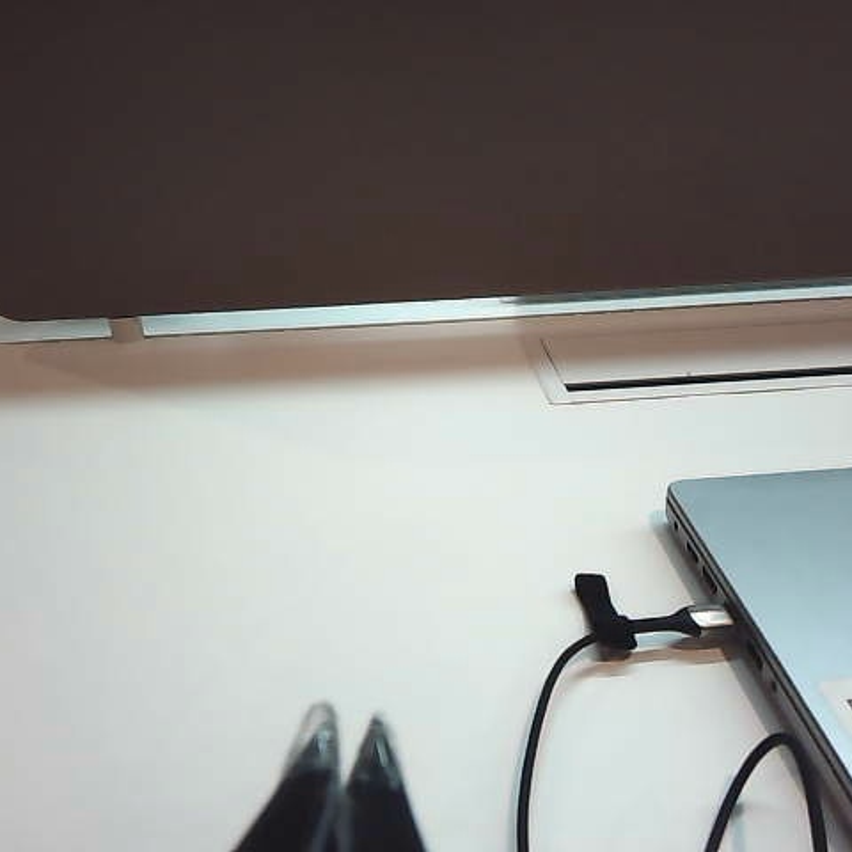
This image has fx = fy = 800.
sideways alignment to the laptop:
right by 17.6 cm
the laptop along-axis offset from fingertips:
19.6 cm
